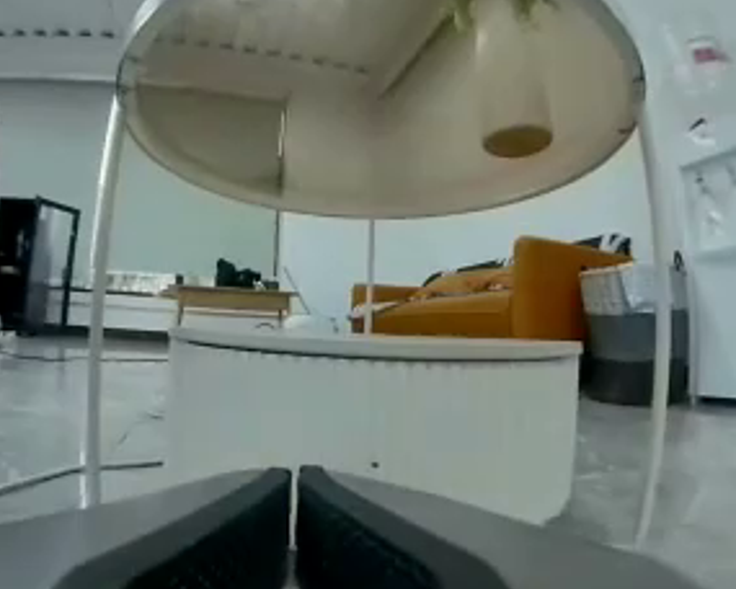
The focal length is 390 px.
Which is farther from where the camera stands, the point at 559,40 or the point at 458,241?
the point at 458,241

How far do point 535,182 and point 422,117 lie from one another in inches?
8.69

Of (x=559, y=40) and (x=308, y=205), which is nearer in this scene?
(x=559, y=40)

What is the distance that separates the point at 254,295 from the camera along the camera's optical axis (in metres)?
2.443

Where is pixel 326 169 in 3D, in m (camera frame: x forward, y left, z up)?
(0.544, 0.057, 0.181)

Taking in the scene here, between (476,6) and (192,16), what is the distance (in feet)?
0.699

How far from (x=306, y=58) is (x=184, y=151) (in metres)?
0.214

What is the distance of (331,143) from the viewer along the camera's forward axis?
1.599 feet

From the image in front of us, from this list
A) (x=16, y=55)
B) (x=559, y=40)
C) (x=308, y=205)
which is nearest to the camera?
(x=559, y=40)

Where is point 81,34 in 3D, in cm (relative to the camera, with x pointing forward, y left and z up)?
(257.0, 255.5, 242.9)

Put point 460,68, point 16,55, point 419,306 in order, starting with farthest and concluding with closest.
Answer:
point 16,55 > point 419,306 > point 460,68

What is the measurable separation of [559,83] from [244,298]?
231.5 centimetres

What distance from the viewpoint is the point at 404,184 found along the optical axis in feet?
1.935

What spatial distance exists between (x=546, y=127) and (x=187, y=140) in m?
0.429

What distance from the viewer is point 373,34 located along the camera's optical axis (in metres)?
0.293

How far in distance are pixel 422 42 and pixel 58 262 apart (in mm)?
3099

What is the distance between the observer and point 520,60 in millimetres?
316

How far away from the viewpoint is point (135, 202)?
114.47 inches

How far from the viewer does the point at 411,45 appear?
31.0 centimetres

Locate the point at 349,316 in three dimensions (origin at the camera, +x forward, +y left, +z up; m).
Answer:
(2.487, 0.113, -0.141)

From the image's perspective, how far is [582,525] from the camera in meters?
0.384

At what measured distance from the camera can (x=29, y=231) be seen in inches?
82.87

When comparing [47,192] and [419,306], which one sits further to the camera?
[47,192]
